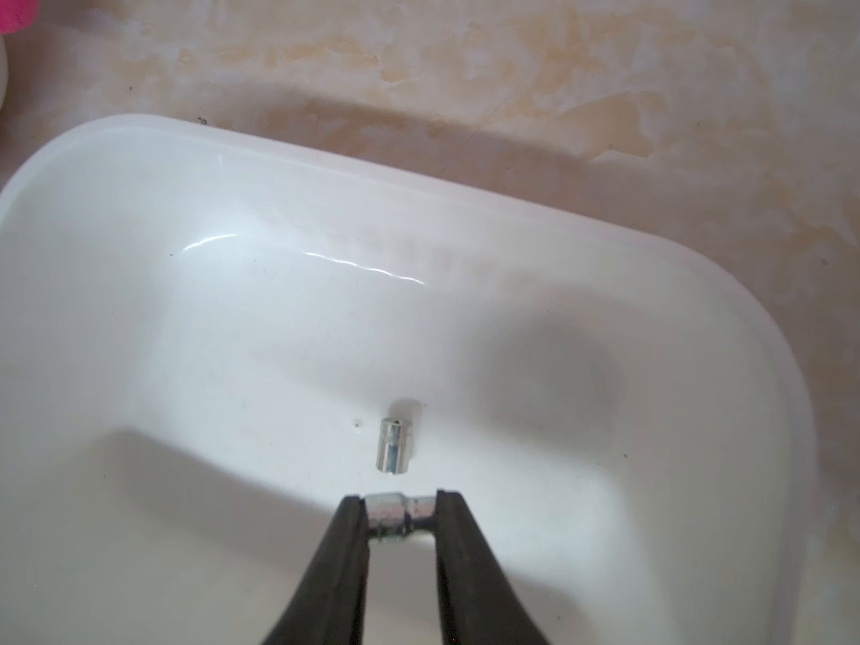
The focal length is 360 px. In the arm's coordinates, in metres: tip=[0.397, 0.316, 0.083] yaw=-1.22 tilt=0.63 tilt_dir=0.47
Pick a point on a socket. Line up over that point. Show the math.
Socket: pixel (389, 514)
Going straight down, the gripper lands at: (400, 523)
Gap right in the picture: about -0.003 m
Gap up in the picture: about 0.003 m
Picture right, in the arm's axes = (cos(yaw), sin(yaw)) = (cos(-1.22), sin(-1.22)) = (0.344, -0.939)
Picture up, in the arm's axes = (-sin(yaw), cos(yaw)) = (0.939, 0.344)
Move = gap right * picture right + gap up * picture up = -0.003 * (0.344, -0.939) + 0.003 * (0.939, 0.344) = (0.002, 0.004) m
New position = tip + move = (0.397, 0.316) + (0.002, 0.004) = (0.399, 0.320) m
Length of the move = sqrt(0.002^2 + 0.004^2) = 0.004 m
Lined up before moving (within 0.02 m)? 0.004 < 0.02, so yes
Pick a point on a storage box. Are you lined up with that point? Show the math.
Storage box: pixel (114, 168)
Going straight down, the gripper lands at: (400, 523)
Gap right in the picture: about -0.108 m
Gap up in the picture: about 0.106 m
Picture right, in the arm's axes = (cos(yaw), sin(yaw)) = (cos(-1.22), sin(-1.22)) = (0.344, -0.939)
Picture up, in the arm's axes = (-sin(yaw), cos(yaw)) = (0.939, 0.344)
Move = gap right * picture right + gap up * picture up = -0.108 * (0.344, -0.939) + 0.106 * (0.939, 0.344) = (0.062, 0.138) m
New position = tip + move = (0.397, 0.316) + (0.062, 0.138) = (0.459, 0.454) m
Length of the move = sqrt(0.062^2 + 0.138^2) = 0.151 m
Lined up (within 0.02 m)? 0.151 >= 0.02, so no
